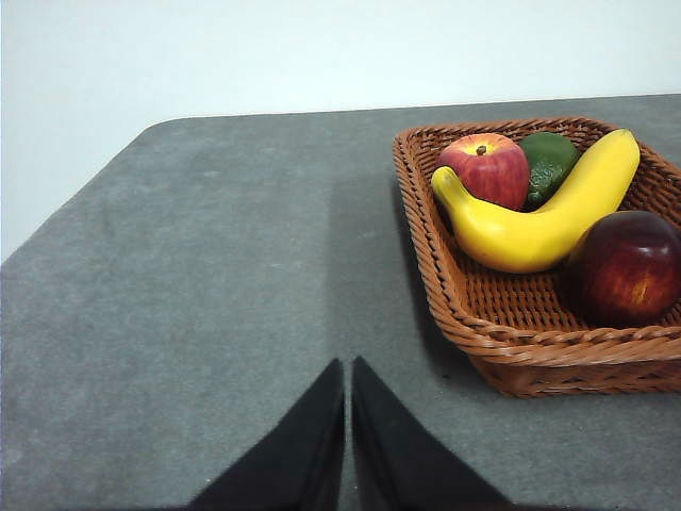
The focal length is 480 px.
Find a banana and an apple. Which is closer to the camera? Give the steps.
Banana: pixel (514, 242), depth ≈ 29.8 cm
Apple: pixel (487, 162), depth ≈ 33.6 cm
Depths: 29.8 < 33.6
Closer: banana
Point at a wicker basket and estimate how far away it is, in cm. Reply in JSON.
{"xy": [528, 345], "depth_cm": 20.5}
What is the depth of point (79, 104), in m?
0.68
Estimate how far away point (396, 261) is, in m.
0.37
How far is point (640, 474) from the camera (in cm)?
21.8
